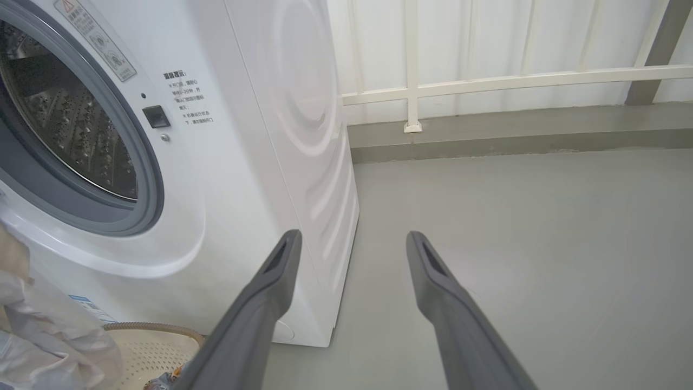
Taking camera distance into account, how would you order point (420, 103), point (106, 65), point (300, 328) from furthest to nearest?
1. point (420, 103)
2. point (300, 328)
3. point (106, 65)

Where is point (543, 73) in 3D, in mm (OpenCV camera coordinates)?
(650, -405, 847)

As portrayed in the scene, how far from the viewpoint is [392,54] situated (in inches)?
34.12

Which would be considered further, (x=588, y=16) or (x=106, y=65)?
(x=588, y=16)

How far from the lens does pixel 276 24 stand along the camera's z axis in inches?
11.49

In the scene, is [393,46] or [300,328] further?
[393,46]

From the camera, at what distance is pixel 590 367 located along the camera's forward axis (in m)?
0.37

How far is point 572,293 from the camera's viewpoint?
47.2 centimetres

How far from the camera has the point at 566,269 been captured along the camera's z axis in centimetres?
51.4

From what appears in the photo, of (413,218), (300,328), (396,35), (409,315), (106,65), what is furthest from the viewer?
(396,35)

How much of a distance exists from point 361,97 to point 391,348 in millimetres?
771

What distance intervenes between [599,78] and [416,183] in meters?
0.69

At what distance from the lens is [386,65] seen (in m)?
0.89

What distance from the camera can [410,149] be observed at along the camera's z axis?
91.9 cm

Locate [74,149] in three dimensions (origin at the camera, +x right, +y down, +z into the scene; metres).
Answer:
(-0.500, -0.087, 0.466)

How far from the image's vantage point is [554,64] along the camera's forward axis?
836 mm

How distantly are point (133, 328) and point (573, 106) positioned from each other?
1.42 metres

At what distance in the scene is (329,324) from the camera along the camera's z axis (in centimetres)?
47.0

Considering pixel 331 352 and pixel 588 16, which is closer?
pixel 331 352

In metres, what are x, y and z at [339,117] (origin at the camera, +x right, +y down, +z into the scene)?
(-0.013, -0.169, 0.563)

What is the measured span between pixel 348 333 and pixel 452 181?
21.16 inches

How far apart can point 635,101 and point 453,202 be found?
0.84 m

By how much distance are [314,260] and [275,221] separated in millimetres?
135
